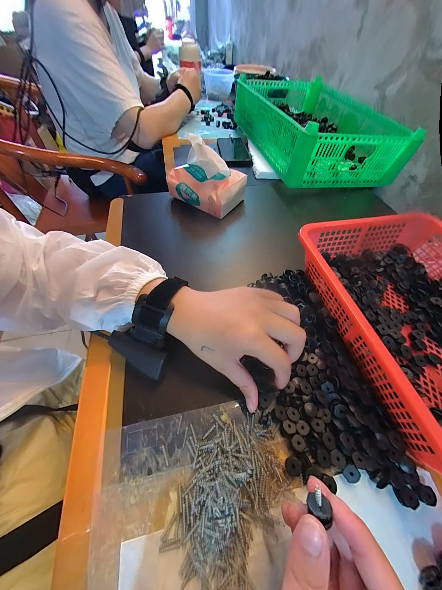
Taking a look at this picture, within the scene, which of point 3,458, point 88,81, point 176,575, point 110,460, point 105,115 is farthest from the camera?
point 105,115

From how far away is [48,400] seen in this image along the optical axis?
0.348 metres

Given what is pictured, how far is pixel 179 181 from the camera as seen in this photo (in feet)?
1.316

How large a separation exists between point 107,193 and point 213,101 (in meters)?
0.595

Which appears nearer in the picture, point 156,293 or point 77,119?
point 156,293

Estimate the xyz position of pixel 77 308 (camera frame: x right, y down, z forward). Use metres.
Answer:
(-0.159, 0.015, 0.222)

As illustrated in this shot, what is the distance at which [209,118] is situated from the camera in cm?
73.7

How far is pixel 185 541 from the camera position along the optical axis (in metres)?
0.156

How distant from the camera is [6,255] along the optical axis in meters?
0.215

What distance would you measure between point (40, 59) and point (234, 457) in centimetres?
93.8

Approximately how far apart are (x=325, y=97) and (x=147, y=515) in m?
1.029

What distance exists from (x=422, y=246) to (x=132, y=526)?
48.8 centimetres

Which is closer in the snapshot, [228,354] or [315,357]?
[228,354]

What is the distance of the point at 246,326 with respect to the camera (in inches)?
6.77

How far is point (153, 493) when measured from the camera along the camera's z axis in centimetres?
17.3

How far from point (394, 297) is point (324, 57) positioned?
934 mm

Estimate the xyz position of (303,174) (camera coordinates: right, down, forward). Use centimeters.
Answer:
(17.7, -26.1, 43.3)

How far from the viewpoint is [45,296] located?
247 millimetres

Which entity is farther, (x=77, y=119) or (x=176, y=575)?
(x=77, y=119)

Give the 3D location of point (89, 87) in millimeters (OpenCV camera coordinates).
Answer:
(-339, -533, 516)

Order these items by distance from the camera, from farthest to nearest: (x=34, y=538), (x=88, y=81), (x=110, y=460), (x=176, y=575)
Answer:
(x=88, y=81) → (x=34, y=538) → (x=110, y=460) → (x=176, y=575)

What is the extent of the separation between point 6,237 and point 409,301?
0.520 m

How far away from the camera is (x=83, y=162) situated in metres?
0.619
